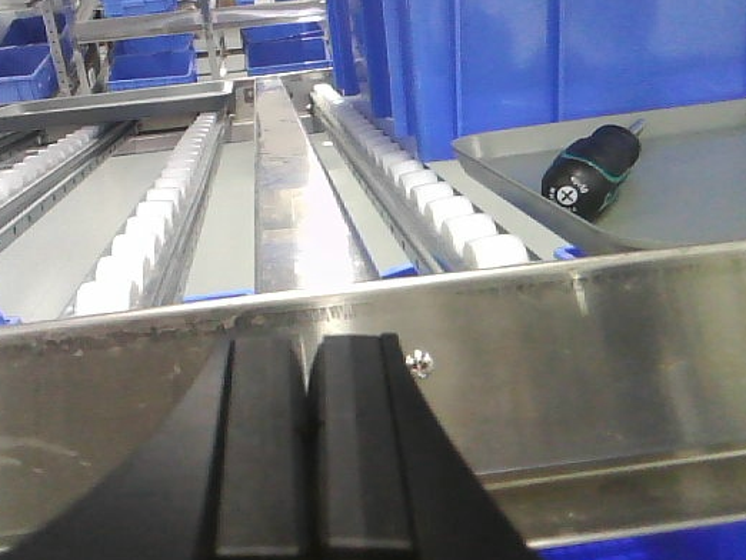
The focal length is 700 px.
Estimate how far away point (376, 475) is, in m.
0.08
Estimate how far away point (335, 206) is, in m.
0.32
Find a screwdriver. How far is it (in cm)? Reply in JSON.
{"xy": [583, 179], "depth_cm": 29.2}
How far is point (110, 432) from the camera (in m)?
0.20
